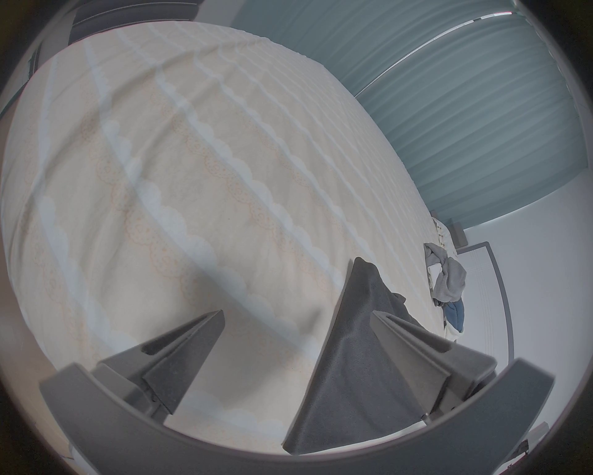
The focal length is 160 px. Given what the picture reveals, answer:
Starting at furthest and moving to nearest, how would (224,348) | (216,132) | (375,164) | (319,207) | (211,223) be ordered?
(375,164) > (319,207) > (216,132) > (211,223) > (224,348)

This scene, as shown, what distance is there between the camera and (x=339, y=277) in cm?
17.0

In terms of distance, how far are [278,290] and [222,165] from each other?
11.6 cm

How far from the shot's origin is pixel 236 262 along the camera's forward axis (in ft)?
0.36

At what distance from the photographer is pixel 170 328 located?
70 millimetres

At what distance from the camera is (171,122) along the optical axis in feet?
0.34

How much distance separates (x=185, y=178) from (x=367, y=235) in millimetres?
240

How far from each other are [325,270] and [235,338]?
0.344ft

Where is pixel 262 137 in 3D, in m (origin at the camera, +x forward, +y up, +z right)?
(0.165, 0.116, -0.038)

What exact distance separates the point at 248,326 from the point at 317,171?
0.20 meters

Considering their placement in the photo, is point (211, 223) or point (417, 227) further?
point (417, 227)

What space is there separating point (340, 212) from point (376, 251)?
0.309 feet

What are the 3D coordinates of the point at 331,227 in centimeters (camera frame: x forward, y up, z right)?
(18.8, 1.2, 4.3)

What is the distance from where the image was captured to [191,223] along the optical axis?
0.10 meters

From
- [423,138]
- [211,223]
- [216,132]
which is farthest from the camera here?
[423,138]

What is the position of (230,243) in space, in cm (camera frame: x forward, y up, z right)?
(11.1, -0.4, -4.7)

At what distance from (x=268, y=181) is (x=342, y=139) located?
0.841 ft

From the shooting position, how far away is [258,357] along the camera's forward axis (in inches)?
3.72

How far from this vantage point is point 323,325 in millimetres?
137

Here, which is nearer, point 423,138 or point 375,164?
point 375,164

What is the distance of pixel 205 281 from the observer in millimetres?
92

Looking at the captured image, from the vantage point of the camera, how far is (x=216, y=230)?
0.11m

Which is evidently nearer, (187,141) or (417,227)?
(187,141)
